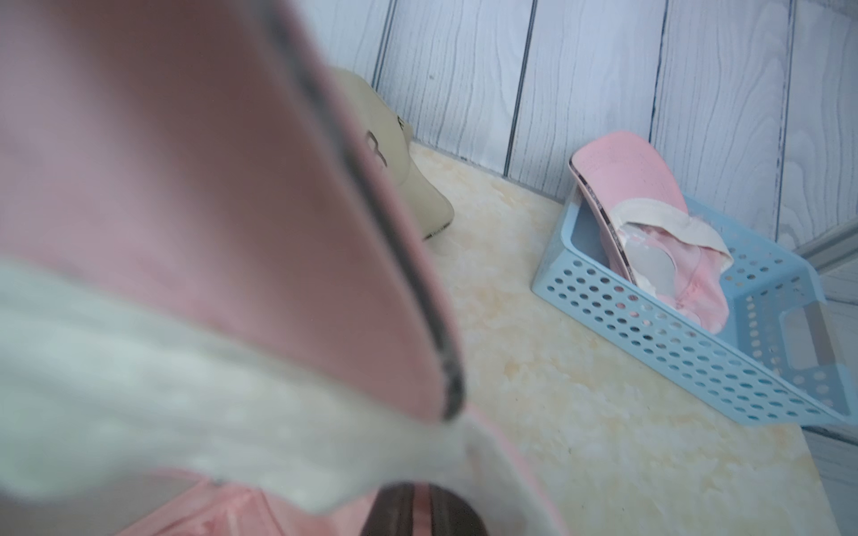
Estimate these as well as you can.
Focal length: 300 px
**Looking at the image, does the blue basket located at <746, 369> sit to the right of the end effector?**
yes

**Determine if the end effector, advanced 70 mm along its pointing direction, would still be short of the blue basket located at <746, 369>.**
yes

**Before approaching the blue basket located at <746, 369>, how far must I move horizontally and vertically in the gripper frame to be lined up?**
278 mm right / 88 mm down

